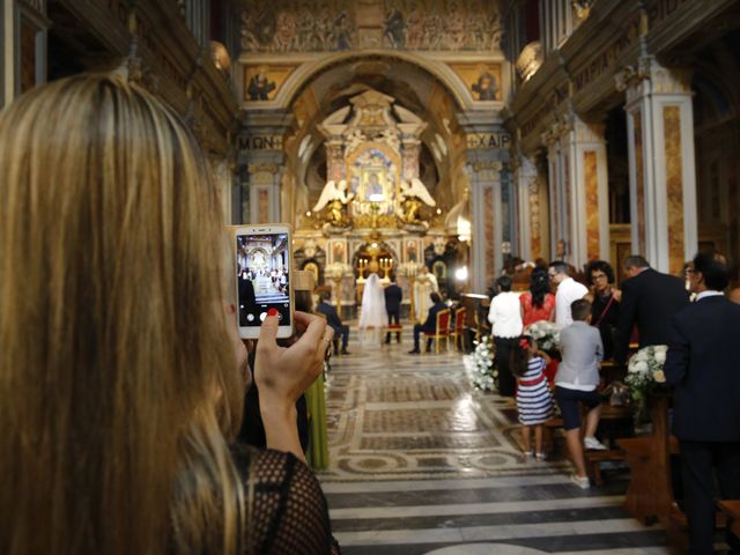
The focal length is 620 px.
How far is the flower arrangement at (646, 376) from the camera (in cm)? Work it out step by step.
Endpoints: (640, 348), (640, 400)
Physical size: about 33.1 cm
Apparent size = 400 - 348 = 52 px
Depth = focal length * physical size / apparent size = 620 * 33.1 / 52 = 394.7 cm
